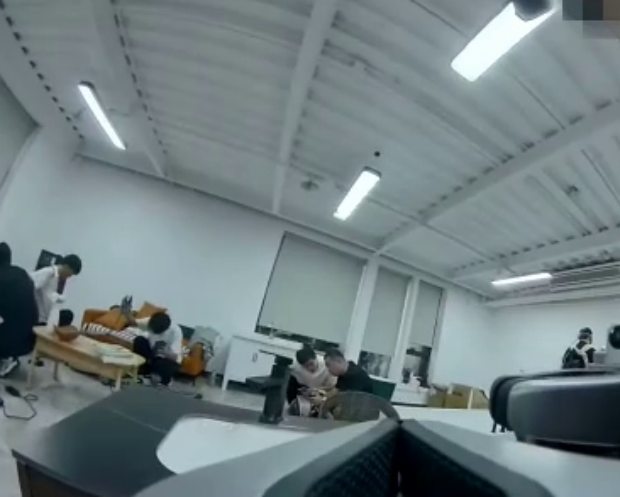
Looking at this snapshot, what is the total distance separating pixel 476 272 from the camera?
12.520 feet

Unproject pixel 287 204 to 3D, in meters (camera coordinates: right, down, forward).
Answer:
(-0.378, -0.715, 4.330)

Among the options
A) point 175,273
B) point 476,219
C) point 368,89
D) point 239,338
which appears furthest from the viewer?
point 175,273

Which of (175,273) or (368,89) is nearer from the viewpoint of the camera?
(368,89)

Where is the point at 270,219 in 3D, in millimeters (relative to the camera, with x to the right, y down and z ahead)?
(-662, -479, 4439)

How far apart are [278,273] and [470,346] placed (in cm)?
417.1

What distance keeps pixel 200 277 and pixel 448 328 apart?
470.0cm

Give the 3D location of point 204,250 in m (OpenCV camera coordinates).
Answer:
(-1.657, -0.003, 4.129)

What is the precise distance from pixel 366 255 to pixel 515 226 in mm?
2568

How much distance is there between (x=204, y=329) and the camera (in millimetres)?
3634

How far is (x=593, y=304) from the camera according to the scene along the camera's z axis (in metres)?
2.386

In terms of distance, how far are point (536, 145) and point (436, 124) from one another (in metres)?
0.882

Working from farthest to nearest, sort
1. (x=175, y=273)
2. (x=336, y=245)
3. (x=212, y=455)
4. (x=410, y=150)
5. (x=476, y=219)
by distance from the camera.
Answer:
1. (x=336, y=245)
2. (x=175, y=273)
3. (x=476, y=219)
4. (x=410, y=150)
5. (x=212, y=455)

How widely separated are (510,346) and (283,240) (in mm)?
4842

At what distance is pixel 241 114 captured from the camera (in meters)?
2.699

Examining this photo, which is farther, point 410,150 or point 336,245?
point 336,245

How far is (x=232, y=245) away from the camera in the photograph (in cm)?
423.1

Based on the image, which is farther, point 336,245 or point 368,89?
point 336,245

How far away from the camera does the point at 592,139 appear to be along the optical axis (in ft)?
3.579

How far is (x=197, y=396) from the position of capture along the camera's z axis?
269.6cm

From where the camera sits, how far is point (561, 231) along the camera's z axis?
2.253 meters

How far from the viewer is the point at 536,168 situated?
5.262ft

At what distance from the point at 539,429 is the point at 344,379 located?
2.481 metres
